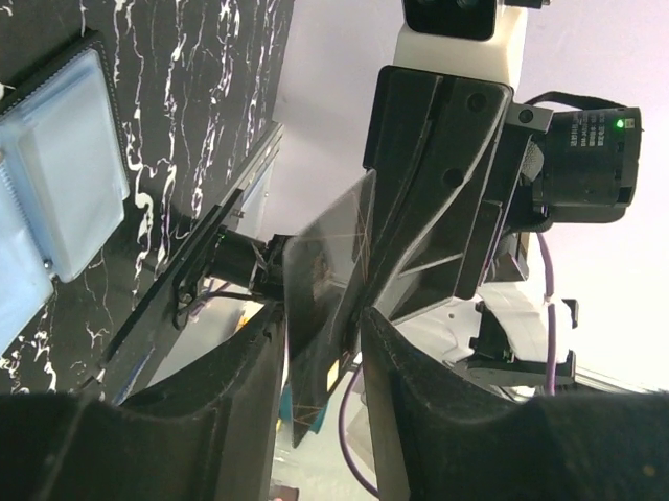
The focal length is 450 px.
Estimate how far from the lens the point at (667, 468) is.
1.2 inches or so.
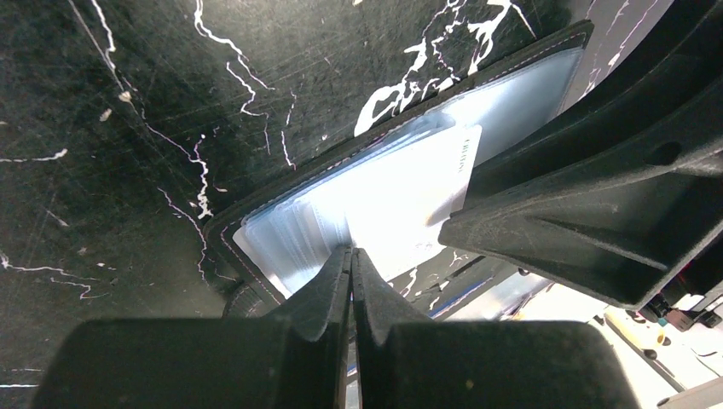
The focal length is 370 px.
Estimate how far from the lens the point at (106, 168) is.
3.1 inches or so.
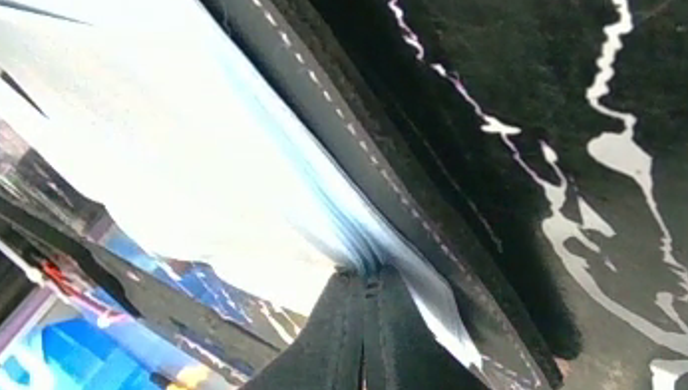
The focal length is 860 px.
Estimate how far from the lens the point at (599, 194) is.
3.7 inches or so.
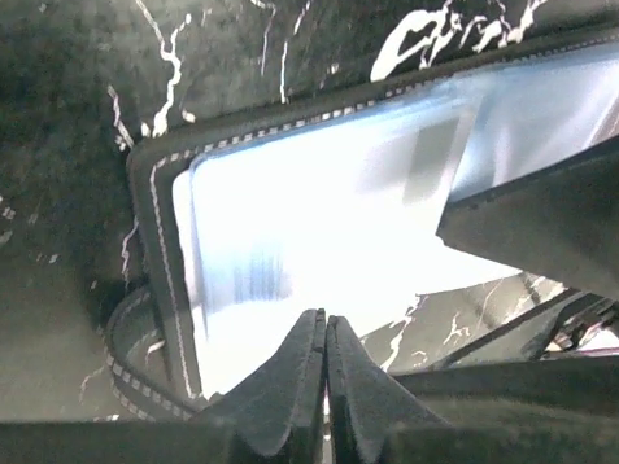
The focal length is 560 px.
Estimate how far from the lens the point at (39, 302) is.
4.8 inches or so.
